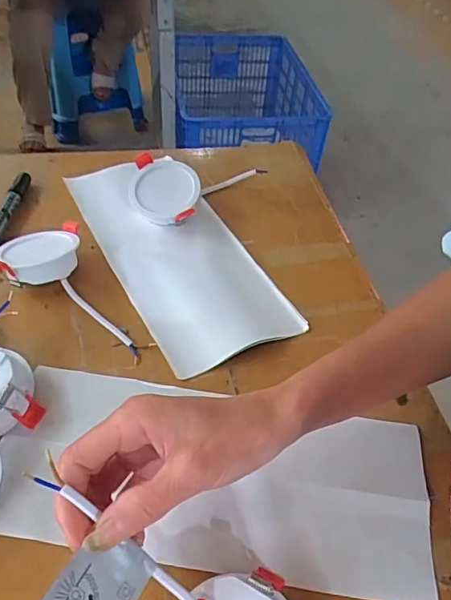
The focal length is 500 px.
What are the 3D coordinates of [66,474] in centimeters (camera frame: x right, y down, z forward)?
(-7.9, 8.7, 24.5)

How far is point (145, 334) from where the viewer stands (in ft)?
1.382

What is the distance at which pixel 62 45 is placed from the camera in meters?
2.007

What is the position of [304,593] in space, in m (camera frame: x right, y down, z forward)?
(0.047, 0.177, 0.290)

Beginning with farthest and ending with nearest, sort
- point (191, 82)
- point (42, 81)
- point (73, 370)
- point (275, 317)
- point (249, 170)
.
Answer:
point (191, 82) > point (42, 81) > point (249, 170) > point (275, 317) > point (73, 370)

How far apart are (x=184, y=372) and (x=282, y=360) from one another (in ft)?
0.269

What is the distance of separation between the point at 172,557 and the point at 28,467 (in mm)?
116

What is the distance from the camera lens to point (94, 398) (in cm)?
37.7

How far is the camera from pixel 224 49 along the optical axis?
83.27 inches

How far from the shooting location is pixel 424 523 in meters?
0.318

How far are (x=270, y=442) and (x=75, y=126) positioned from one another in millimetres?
2290

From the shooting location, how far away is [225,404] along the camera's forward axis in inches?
10.79

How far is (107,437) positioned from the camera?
0.833ft

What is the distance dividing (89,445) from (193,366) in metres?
0.156

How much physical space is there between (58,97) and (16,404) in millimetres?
2085

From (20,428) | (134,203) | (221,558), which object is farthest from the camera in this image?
(134,203)

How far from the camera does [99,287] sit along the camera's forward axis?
0.458 metres

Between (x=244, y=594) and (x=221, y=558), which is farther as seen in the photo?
(x=221, y=558)

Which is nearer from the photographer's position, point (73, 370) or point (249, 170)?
point (73, 370)

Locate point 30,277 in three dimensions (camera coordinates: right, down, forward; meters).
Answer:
(-0.168, -0.019, 0.429)

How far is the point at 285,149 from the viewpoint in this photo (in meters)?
0.639

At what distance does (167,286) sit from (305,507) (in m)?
0.230

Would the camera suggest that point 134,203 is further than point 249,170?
No
